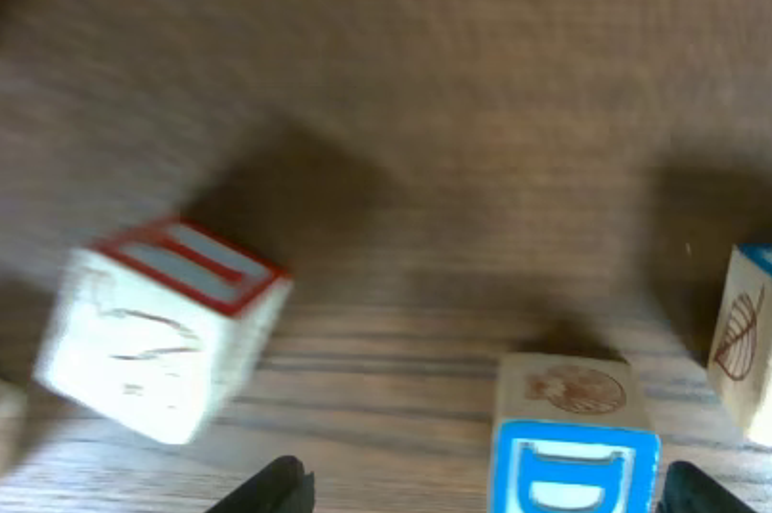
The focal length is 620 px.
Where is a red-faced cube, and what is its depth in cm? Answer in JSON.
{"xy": [169, 305], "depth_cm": 11.0}
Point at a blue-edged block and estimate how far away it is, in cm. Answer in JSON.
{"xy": [573, 475], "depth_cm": 11.3}
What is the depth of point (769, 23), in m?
0.119
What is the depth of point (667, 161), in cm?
12.8
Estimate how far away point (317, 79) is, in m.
0.127
